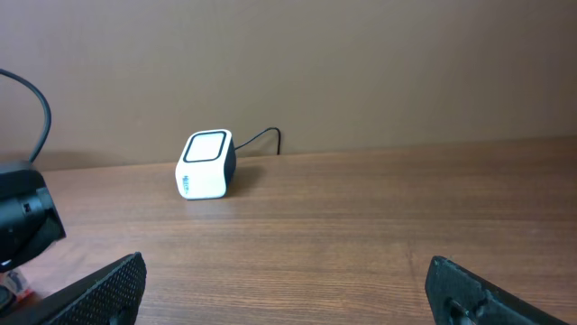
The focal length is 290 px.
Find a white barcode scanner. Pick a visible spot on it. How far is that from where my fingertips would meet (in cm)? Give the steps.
Where the fingertips would meet: pixel (285, 269), depth ≈ 9.5 cm
White barcode scanner: pixel (207, 162), depth ≈ 50.3 cm
Ahead = object depth - fingertip depth = 50.3 - 9.5 = 40.8 cm
Right of the fingertips ≈ -13.4 cm
Down from the fingertips ≈ -3.2 cm
Distance = √(ahead² + right² + down²) = √(40.8² + (-13.4)² + (-3.2)²) = 43.1 cm
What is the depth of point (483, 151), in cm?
53.5
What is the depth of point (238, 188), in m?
0.537
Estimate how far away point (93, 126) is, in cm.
69.8
